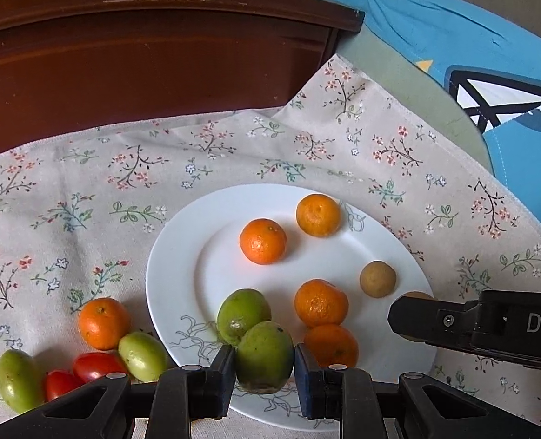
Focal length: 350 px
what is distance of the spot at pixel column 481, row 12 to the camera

Somewhere near 245mm.

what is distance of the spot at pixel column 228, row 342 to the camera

Somewhere near 182mm.

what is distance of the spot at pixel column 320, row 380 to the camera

Somewhere near 101mm.

